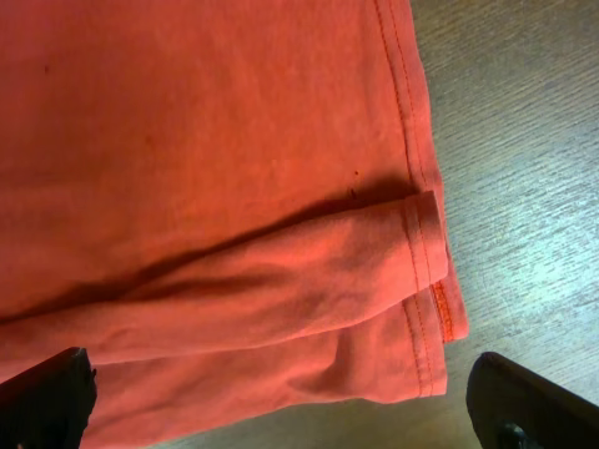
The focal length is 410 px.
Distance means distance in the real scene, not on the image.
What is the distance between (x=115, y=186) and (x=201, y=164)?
0.05 meters

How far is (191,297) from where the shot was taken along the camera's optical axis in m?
0.21

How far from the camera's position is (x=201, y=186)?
203 millimetres

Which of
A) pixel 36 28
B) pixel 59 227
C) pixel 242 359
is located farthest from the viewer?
pixel 242 359

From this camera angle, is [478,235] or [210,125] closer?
[210,125]

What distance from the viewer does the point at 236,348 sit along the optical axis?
0.22 meters

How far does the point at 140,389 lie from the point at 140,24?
0.20 meters

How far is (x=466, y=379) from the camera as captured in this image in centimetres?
24.2

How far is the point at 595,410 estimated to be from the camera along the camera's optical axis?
0.223ft

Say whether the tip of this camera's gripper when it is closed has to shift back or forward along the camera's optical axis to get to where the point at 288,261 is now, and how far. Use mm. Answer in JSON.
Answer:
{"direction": "forward", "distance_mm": 113}

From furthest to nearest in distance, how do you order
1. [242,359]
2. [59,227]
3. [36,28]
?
[242,359] > [59,227] > [36,28]

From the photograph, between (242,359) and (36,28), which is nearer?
(36,28)

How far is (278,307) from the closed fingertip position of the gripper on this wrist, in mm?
115

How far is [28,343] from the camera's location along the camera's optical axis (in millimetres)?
208

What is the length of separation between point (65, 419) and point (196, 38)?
0.17 metres

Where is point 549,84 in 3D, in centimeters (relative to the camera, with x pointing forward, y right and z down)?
(19.9, 12.0, -6.8)

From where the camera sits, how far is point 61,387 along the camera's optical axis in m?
0.08

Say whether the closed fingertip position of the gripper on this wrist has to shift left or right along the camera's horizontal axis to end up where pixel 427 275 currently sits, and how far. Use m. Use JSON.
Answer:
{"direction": "right", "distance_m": 0.066}

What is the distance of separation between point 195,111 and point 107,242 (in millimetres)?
83

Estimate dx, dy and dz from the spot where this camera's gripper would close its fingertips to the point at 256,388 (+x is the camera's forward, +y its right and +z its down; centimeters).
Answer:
(14.1, -2.1, 6.1)

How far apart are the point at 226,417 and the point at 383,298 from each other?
0.12 meters

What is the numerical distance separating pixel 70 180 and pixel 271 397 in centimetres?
16.4

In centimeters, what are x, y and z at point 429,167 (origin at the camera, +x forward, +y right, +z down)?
(20.6, 6.5, -2.8)

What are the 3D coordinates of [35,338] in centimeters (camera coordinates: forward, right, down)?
(20.7, -14.0, 6.1)

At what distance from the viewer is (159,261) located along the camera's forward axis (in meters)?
0.21

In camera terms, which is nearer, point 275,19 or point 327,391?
point 275,19

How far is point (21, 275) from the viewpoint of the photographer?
8.27 inches
